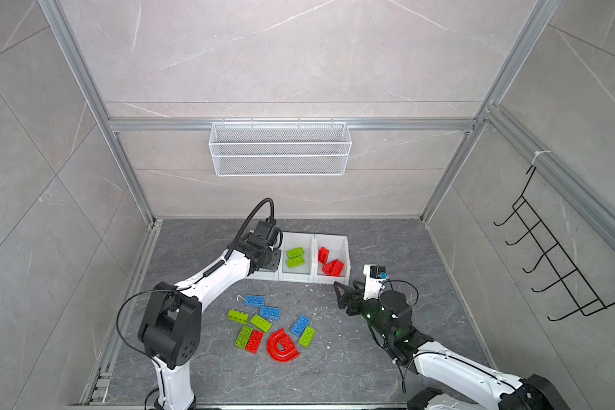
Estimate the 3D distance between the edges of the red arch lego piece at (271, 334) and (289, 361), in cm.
9.4
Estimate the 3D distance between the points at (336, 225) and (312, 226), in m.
0.102
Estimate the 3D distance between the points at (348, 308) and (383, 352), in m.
0.237
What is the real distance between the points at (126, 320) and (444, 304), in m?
1.071
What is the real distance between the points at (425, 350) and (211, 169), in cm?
76.8
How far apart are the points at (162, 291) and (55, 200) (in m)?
0.476
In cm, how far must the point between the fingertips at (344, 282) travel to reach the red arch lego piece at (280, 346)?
27.7
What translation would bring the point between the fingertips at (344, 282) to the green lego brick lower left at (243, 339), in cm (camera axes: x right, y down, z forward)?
-29.9, 17.9, 3.8
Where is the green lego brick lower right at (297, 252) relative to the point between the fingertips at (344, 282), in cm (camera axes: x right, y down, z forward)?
-11.7, -7.9, 25.7
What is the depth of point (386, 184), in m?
1.145
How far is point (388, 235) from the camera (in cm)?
118.0
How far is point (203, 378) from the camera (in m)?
0.829
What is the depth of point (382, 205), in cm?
122.2
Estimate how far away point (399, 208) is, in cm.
124.8
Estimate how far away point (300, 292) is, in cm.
100.8
